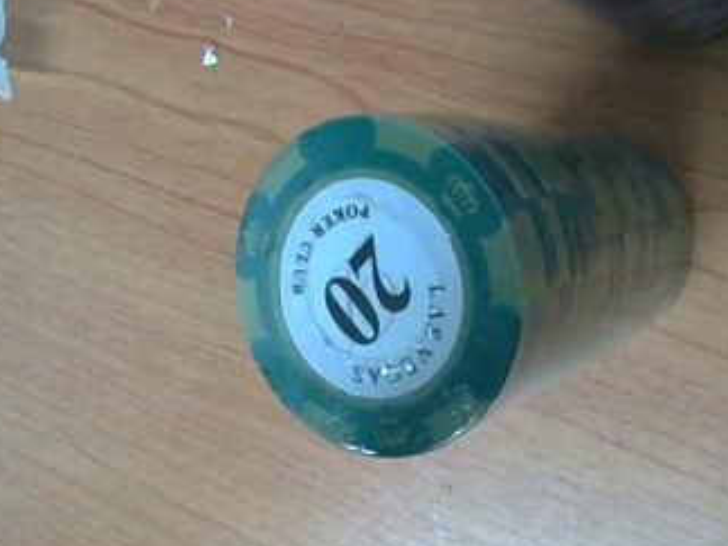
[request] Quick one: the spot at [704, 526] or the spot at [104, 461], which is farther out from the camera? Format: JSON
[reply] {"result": "spot at [104, 461]"}
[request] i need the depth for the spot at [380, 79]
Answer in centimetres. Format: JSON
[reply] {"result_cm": 17.8}
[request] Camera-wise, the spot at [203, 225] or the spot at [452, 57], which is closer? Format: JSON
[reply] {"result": "spot at [452, 57]"}
